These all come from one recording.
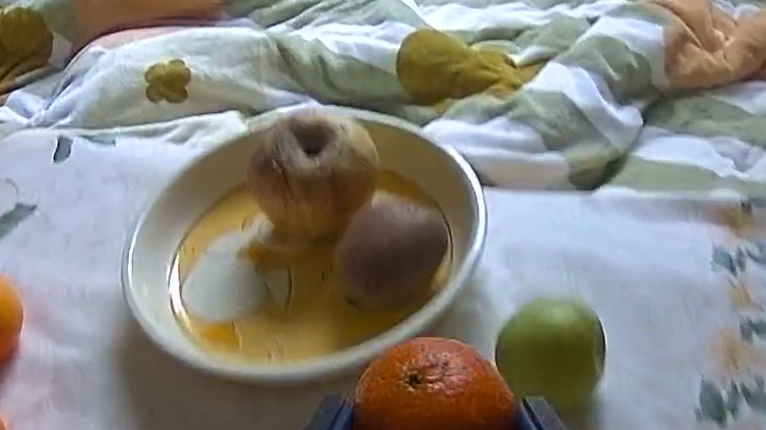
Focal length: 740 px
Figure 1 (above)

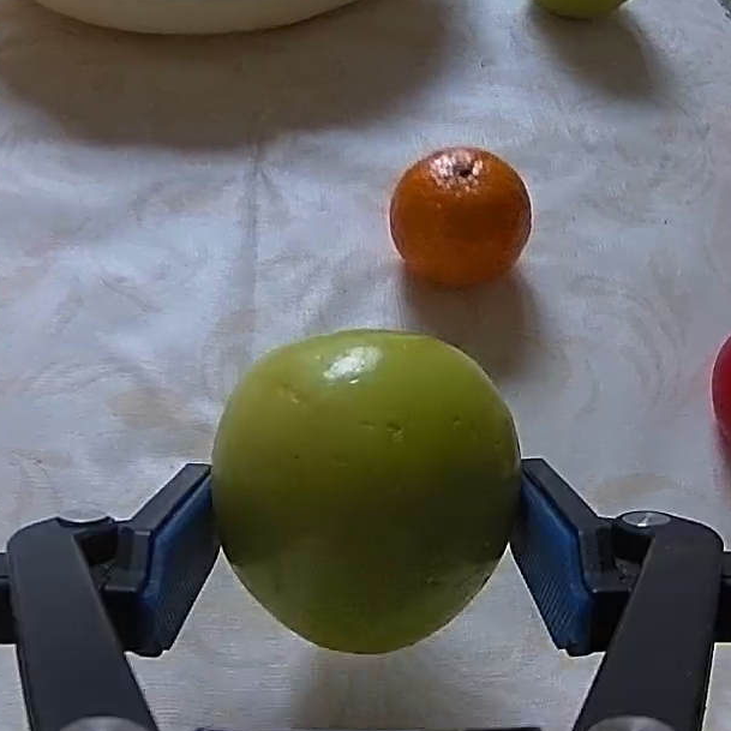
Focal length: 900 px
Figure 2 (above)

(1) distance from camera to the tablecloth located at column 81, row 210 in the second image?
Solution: 24.1 cm
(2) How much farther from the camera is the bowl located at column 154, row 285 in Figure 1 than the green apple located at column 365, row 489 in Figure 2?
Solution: 25.6 cm
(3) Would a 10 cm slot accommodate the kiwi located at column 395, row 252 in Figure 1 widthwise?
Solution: Yes
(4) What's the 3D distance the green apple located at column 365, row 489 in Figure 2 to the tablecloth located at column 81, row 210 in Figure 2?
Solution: 15.5 cm
